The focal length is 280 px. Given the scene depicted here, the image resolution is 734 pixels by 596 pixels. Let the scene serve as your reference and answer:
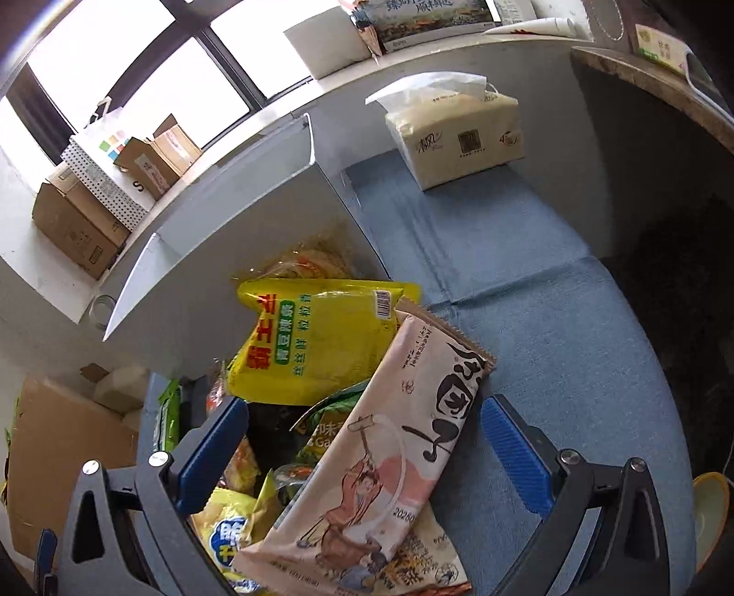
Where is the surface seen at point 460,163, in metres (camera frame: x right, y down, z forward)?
(0.104, -0.161, 0.252)

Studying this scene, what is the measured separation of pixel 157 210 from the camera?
448mm

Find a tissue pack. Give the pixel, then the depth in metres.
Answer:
[459,133], 0.223 metres

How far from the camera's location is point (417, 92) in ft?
0.712

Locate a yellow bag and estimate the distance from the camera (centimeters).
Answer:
[317,339], 16.8 centimeters

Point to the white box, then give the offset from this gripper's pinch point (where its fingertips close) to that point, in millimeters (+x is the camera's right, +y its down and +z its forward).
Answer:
[257, 202], offset (-64, -106, 24)

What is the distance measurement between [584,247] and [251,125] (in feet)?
1.940

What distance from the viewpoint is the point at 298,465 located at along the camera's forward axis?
150mm

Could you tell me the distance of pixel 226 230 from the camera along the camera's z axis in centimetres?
16.2

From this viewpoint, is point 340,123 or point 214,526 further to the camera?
point 340,123

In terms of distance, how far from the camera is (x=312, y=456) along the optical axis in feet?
0.488

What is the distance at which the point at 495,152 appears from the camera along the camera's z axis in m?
0.238

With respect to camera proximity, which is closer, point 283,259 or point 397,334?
point 397,334

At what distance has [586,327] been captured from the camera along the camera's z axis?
14.1 centimetres

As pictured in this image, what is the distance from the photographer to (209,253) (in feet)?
0.561

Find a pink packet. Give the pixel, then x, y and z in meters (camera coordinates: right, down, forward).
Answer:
(381, 463), at (0.009, 0.069, 0.120)

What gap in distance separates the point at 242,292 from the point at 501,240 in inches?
7.88

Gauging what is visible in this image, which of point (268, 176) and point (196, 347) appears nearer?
point (196, 347)

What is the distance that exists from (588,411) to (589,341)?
4.5 cm

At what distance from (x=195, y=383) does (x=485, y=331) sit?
30.8cm

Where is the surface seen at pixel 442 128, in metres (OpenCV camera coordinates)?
(0.078, -0.182, 0.219)
